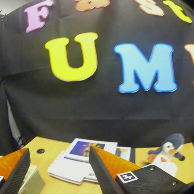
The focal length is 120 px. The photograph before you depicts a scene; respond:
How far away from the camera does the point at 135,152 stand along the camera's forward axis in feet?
1.959

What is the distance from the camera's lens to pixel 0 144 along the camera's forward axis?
2.380 ft

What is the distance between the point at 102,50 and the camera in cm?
65.1

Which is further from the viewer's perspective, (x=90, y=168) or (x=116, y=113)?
(x=116, y=113)

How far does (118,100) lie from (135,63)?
0.829 feet

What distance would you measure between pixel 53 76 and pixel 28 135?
2.169ft

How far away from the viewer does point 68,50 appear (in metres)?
0.688

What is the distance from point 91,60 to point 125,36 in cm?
27.5

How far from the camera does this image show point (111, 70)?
0.664 meters

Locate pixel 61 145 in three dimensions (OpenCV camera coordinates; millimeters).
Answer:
(-212, 362, 692)

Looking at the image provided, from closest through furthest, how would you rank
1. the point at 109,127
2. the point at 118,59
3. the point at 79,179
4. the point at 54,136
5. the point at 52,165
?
the point at 79,179 < the point at 52,165 < the point at 118,59 < the point at 109,127 < the point at 54,136

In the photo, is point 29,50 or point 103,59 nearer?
point 103,59

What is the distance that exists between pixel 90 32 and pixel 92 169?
2.708 feet

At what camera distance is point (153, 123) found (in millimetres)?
660

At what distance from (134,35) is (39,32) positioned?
0.650 m

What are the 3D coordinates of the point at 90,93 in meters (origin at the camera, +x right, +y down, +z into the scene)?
(-0.036, -0.027, 0.712)

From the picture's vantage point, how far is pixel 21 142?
979 mm

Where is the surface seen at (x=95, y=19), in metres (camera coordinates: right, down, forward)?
(0.039, -0.562, 0.616)

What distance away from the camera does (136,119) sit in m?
0.683

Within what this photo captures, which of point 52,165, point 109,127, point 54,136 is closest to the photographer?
point 52,165

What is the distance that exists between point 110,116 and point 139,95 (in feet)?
0.724

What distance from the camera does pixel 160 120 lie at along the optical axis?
64.6 cm

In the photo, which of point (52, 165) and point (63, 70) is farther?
point (63, 70)
